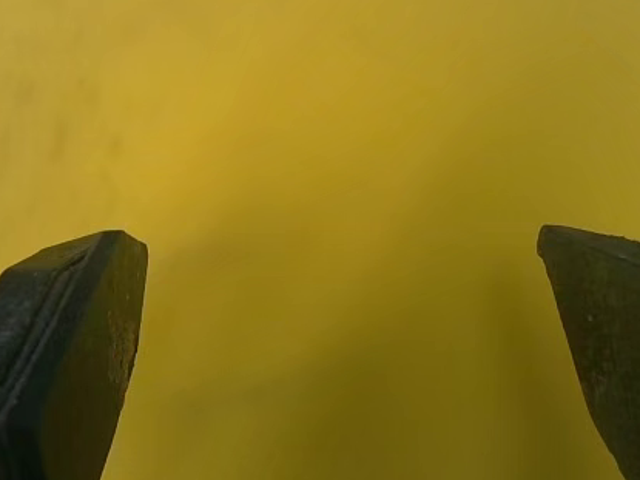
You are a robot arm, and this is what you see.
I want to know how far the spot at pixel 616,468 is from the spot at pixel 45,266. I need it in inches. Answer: roughly 3.3 inches
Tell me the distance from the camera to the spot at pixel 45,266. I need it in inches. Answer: roughly 3.0 inches
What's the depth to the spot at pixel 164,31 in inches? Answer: roughly 6.6 inches
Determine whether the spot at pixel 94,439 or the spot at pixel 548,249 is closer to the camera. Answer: the spot at pixel 94,439
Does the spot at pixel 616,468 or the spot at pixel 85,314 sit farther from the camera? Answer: the spot at pixel 616,468
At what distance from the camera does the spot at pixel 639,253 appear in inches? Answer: roughly 3.2 inches
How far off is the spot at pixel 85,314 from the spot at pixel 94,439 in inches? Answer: roughly 0.7 inches
